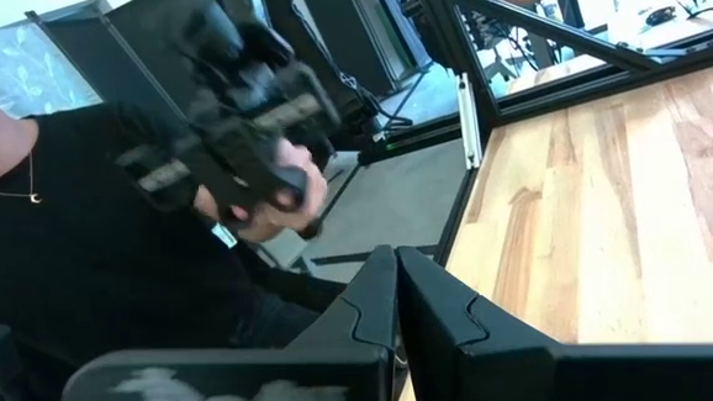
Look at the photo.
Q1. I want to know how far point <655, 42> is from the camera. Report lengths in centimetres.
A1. 58.5 cm

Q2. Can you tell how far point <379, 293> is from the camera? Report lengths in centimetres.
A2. 7.6 cm

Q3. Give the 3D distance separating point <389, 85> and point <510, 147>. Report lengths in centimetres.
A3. 383.0 cm

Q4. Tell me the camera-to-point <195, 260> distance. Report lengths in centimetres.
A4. 73.3 cm

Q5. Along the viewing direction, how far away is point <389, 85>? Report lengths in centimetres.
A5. 424.8 cm

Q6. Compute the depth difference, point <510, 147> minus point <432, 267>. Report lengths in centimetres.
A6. 50.3 cm

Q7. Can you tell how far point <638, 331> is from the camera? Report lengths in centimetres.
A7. 28.9 cm

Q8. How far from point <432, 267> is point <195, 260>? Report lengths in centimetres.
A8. 72.0 cm

